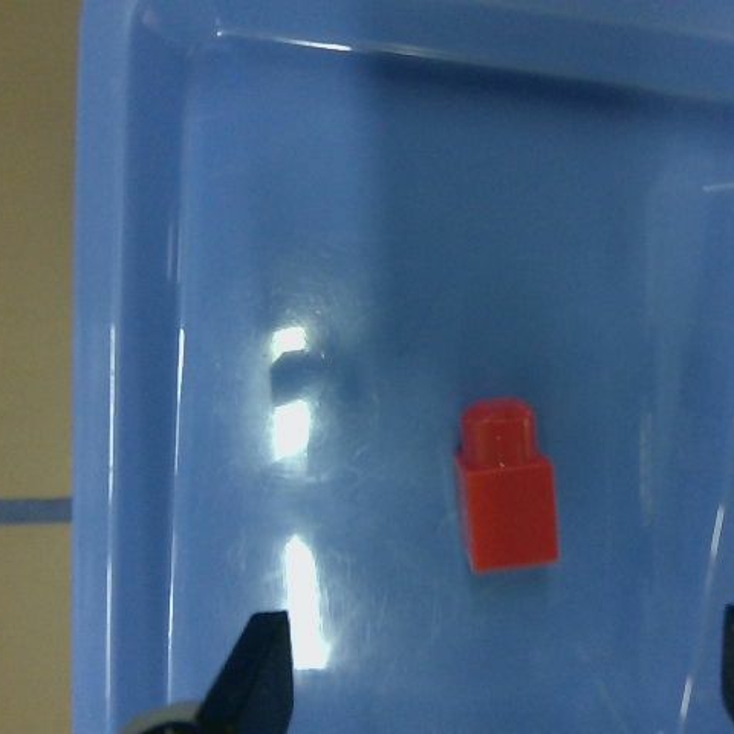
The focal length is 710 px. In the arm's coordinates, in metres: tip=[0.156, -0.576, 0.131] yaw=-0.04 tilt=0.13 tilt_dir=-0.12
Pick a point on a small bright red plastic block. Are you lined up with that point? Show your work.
Small bright red plastic block: pixel (508, 506)
Spot straight below the gripper: (437, 471)
Offset right in the picture ≈ 0.021 m
Offset up in the picture ≈ -0.004 m
Picture right, in the arm's axes = (cos(yaw), sin(yaw)) = (cos(-0.04), sin(-0.04)) = (0.999, -0.040)
Picture up, in the arm's axes = (-sin(yaw), cos(yaw)) = (0.040, 0.999)
Move = offset right × picture right + offset up × picture up = 0.021 × (0.999, -0.040) + (-0.004) × (0.040, 0.999) = (0.021, -0.005) m
New position = tip + move = (0.156, -0.576) + (0.021, -0.005) = (0.177, -0.581) m
Distance to move = √(0.021² + (-0.005)²) = 0.022 m
Lined up (within 0.02 m)? 0.022 ≥ 0.02, so no
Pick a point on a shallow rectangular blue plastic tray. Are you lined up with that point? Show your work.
Shallow rectangular blue plastic tray: pixel (337, 228)
Spot straight below the gripper: (437, 471)
Offset right in the picture ≈ -0.037 m
Offset up in the picture ≈ 0.099 m
Picture right, in the arm's axes = (cos(yaw), sin(yaw)) = (cos(-0.04), sin(-0.04)) = (0.999, -0.040)
Picture up, in the arm's axes = (-sin(yaw), cos(yaw)) = (0.040, 0.999)
Move = offset right × picture right + offset up × picture up = -0.037 × (0.999, -0.040) + 0.099 × (0.040, 0.999) = (-0.033, 0.100) m
New position = tip + move = (0.156, -0.576) + (-0.033, 0.100) = (0.123, -0.476) m
Distance to move = √((-0.033)² + 0.100²) = 0.105 m
Lined up (within 0.02 m)? 0.105 ≥ 0.02, so no
